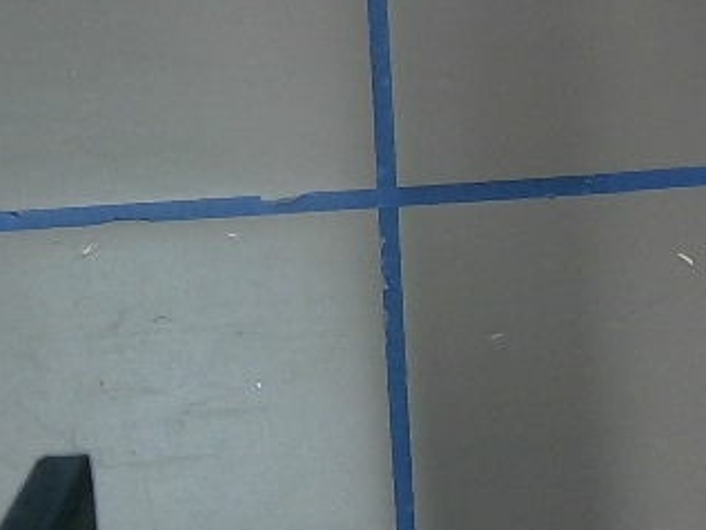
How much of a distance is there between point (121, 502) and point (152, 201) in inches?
6.20

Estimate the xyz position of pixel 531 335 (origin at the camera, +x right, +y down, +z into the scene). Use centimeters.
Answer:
(9.0, 3.5, 53.3)

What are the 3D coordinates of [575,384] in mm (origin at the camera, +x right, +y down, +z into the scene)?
(113, 61, 536)

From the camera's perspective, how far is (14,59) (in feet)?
1.693

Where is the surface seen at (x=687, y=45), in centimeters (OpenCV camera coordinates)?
(16.6, -10.9, 51.6)

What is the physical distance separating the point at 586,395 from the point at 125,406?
0.775 feet

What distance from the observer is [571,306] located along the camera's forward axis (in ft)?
1.744

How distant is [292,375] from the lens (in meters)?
0.536

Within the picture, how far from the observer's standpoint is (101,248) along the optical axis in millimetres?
528

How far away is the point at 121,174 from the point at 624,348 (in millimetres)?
270

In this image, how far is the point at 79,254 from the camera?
52.8 centimetres

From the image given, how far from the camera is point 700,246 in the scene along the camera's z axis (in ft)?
1.732

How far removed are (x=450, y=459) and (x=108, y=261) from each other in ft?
0.665

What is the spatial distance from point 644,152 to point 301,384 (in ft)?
0.685

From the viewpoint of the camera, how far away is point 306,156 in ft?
1.713

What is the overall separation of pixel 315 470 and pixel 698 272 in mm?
219

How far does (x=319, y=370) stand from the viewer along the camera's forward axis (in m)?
0.535

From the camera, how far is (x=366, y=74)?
1.698 ft
